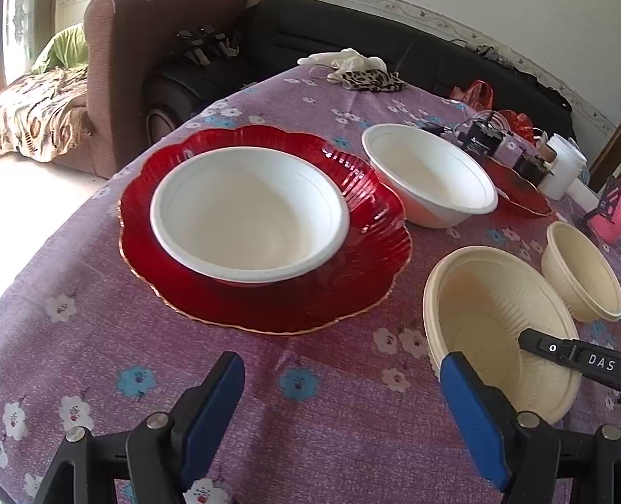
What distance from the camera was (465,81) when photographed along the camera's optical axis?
1.212 m

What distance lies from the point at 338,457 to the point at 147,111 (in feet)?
4.866

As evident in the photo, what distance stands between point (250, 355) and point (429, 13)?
1.821 m

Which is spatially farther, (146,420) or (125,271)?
(125,271)

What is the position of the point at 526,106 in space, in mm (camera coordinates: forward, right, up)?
(1171, 1044, 753)

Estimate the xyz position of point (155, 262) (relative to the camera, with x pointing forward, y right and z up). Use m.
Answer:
(0.166, -0.090, -0.005)

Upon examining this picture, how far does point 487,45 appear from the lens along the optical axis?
1229 millimetres

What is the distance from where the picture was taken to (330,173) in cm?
26.8

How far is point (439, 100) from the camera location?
0.619 metres

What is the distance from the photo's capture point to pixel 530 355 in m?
0.199

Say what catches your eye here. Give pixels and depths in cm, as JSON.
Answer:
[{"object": "red plate", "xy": [359, 280], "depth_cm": 20.3}, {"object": "sofa", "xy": [344, 37], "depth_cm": 127.5}, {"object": "purple flowered table", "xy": [323, 448], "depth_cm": 15.1}, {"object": "white bowl", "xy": [249, 220], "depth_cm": 24.0}, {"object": "leopard-print cloth", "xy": [369, 77], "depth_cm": 55.7}]

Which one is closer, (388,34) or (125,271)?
(125,271)

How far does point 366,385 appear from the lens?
0.183 metres

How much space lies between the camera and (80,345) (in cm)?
15.3

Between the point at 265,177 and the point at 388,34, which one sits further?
the point at 388,34

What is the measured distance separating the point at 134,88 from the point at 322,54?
3.038 ft

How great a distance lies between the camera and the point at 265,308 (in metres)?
0.166

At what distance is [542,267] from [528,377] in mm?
170
